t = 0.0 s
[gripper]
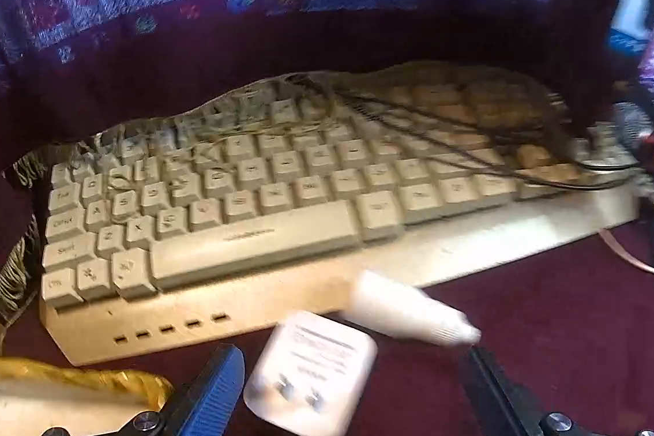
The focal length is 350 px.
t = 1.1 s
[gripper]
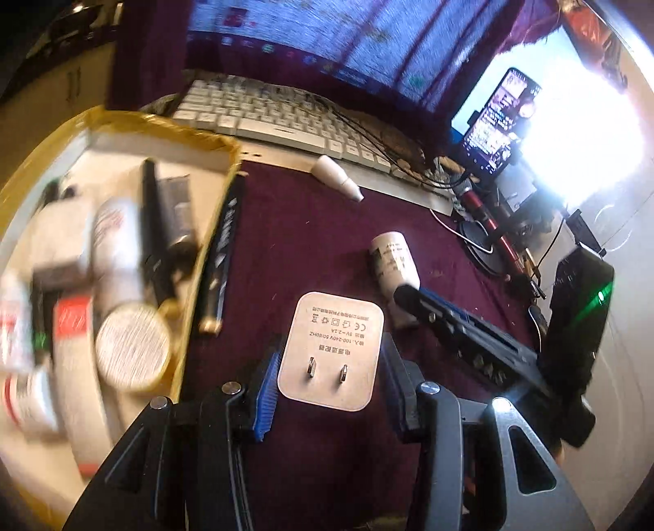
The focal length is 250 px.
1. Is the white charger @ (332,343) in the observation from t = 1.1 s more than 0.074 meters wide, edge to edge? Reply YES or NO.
NO
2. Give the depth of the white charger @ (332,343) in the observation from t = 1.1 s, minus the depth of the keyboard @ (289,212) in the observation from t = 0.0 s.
-0.073 meters
